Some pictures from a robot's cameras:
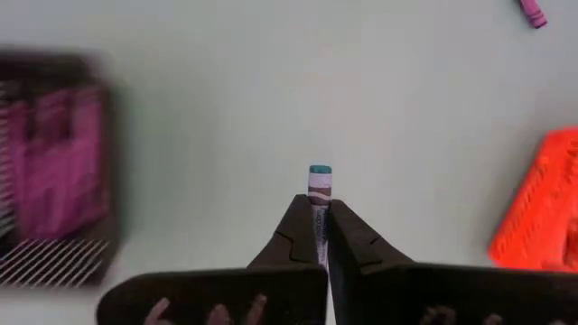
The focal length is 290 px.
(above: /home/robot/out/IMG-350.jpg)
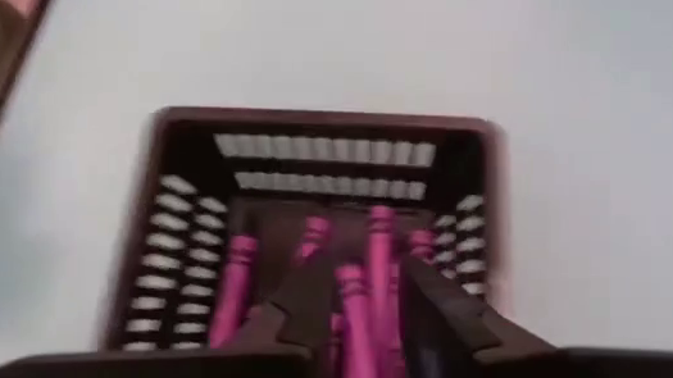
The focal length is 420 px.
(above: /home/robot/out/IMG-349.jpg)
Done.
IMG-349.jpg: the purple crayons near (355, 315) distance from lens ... 0.15 meters
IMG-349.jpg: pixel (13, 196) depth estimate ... 0.19 meters
